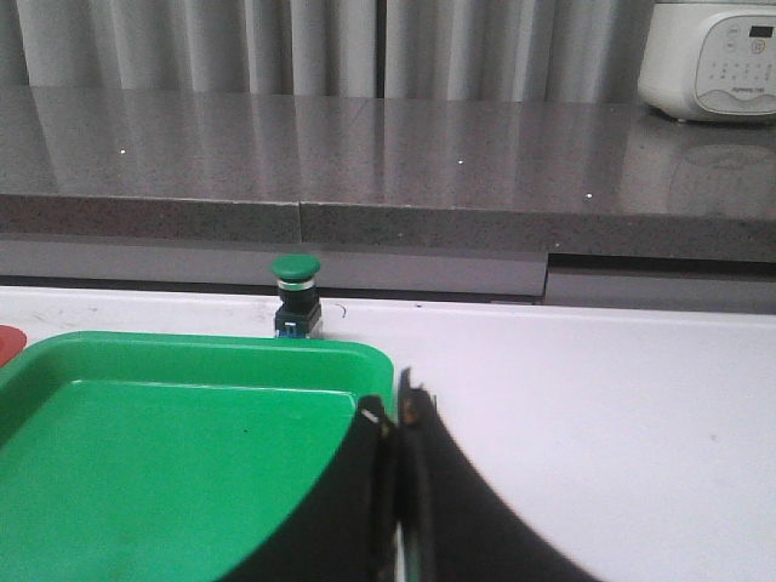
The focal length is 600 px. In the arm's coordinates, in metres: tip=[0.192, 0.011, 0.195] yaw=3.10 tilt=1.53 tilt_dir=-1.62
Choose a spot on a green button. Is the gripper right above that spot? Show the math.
Green button: pixel (289, 267)
Where the gripper would land: below the image
Offset right in the image ≈ -0.077 m
Offset up in the image ≈ 0.317 m
Image right, in the arm's axes = (cos(yaw), sin(yaw)) = (cos(3.10), sin(3.10)) = (-0.999, 0.042)
Image up, in the arm's axes = (-sin(yaw), cos(yaw)) = (-0.042, -0.999)
Move = offset right × image right + offset up × image up = -0.077 × (-0.999, 0.042) + 0.317 × (-0.042, -0.999) = (0.064, -0.320) m
Goal = tip + move = (0.192, 0.011) + (0.064, -0.320) = (0.256, -0.309) m
Distance to move = √(0.064² + (-0.320)²) = 0.326 m
Lined up (within 0.02 m)? 0.326 ≥ 0.02, so no
